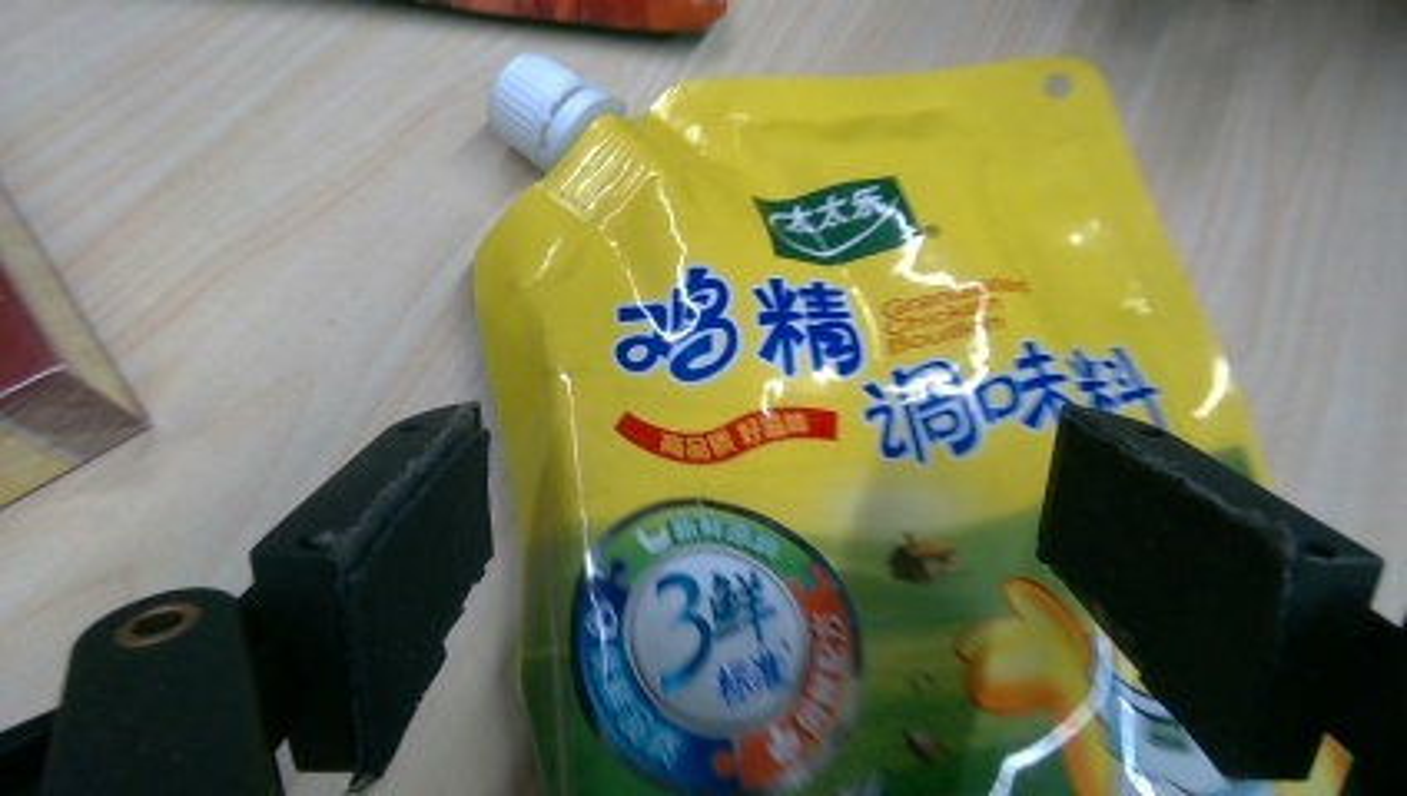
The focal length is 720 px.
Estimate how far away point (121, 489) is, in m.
0.121
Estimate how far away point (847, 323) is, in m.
0.131
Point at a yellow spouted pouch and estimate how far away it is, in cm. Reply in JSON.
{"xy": [817, 273], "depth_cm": 13.6}
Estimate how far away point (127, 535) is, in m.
0.118
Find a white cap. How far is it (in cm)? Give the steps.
Pixel: (545, 104)
Opposite edges: (514, 147), (576, 73)
Size in pixels = sqrt((576 - 514)**2 + (147 - 73)**2) = 97 px
Actual size ~ 2.0 cm
Distance from the camera = focal length * actual size / size in pixels = 720 * 2.0 / 97 = 14.8 cm
